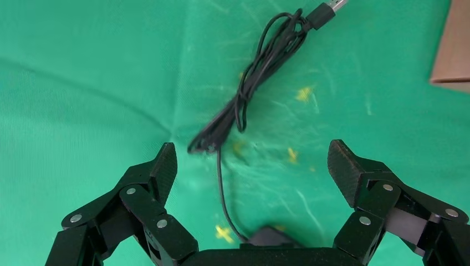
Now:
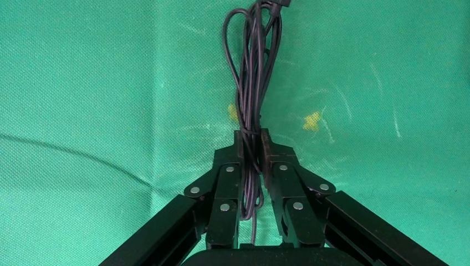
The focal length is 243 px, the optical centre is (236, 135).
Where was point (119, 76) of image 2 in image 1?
[156, 37]
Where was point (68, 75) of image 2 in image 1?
[114, 30]
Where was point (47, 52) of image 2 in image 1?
[99, 10]
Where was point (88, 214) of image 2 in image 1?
[115, 151]
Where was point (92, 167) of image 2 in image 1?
[124, 110]
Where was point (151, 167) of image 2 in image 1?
[172, 117]
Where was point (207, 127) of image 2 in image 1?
[221, 89]
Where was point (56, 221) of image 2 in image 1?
[88, 154]
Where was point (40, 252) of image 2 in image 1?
[72, 179]
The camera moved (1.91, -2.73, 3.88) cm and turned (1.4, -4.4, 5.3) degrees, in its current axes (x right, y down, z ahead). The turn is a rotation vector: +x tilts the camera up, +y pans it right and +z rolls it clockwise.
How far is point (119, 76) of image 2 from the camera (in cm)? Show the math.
In image 1: (156, 37)
Lens distortion: small
With the camera's turn undone = (156, 37) rotated by (-1.4, 4.4, -5.3) degrees = (169, 53)
Disparity in x = 169 - 119 = 50 px
Pixels from centre = 169 - 236 = -67 px
Depth = (focal length × move right - pixels from centre × move ahead) / disparity = (243 × 1.91 - (-67) × 3.88) / 50 = (464.13 - (-259.96)) / 50 = 724.09 / 50 = 14.5 cm
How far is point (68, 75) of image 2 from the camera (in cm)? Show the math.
In image 1: (114, 30)
Lens distortion: small
With the camera's turn undone = (114, 30) rotated by (-1.4, 4.4, -5.3) degrees = (129, 51)
Disparity in x = 129 - 68 = 61 px
Pixels from centre = 129 - 236 = -107 px
Depth = (focal length × move right - pixels from centre × move ahead) / disparity = (243 × 1.91 - (-107) × 3.88) / 61 = (464.13 - (-415.16)) / 61 = 879.29 / 61 = 14.4 cm
